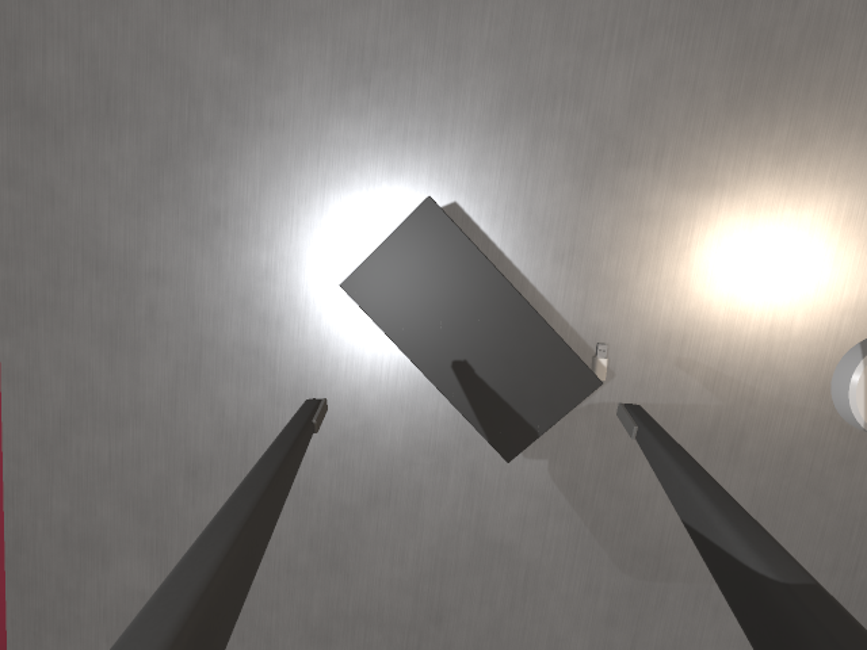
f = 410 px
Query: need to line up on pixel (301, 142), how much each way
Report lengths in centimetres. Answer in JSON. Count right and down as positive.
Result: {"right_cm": -13.9, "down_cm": -8.8}
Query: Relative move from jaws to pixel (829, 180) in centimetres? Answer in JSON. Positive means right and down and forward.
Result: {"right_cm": 30.6, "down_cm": -5.9, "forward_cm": 24.4}
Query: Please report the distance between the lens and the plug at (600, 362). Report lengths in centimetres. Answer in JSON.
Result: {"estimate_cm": 36.2}
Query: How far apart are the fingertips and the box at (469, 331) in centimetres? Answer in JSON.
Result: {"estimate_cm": 16.2}
